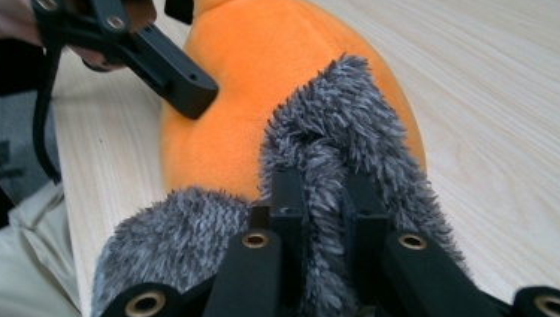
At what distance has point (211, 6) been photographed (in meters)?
0.17

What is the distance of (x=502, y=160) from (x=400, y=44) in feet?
0.49

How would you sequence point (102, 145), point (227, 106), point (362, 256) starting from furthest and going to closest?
point (102, 145) → point (227, 106) → point (362, 256)

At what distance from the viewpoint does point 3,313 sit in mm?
262

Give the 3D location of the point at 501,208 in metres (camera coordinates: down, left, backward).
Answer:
(0.029, -0.130, -0.188)

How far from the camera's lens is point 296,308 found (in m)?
0.08

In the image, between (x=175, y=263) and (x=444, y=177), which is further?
(x=444, y=177)

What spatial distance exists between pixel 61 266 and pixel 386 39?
359 mm

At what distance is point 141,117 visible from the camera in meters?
0.27

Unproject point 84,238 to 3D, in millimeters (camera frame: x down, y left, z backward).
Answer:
(49, 121, -199)

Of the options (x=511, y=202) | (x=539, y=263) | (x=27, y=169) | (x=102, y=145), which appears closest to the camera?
(x=539, y=263)

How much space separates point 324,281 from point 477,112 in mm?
221

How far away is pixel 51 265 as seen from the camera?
28.1cm

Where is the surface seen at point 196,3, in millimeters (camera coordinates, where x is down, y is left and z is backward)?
(-85, 46, -180)

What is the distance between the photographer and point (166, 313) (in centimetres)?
5.3

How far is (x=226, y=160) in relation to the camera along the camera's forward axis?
0.11 metres

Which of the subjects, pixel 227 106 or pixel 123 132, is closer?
pixel 227 106

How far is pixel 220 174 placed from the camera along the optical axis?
10.7 centimetres

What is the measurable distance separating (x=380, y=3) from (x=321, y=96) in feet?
1.05

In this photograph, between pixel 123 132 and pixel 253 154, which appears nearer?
pixel 253 154

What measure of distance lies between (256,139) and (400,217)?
0.05m

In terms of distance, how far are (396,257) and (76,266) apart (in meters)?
0.19

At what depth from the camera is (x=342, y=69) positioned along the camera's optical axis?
0.332 feet
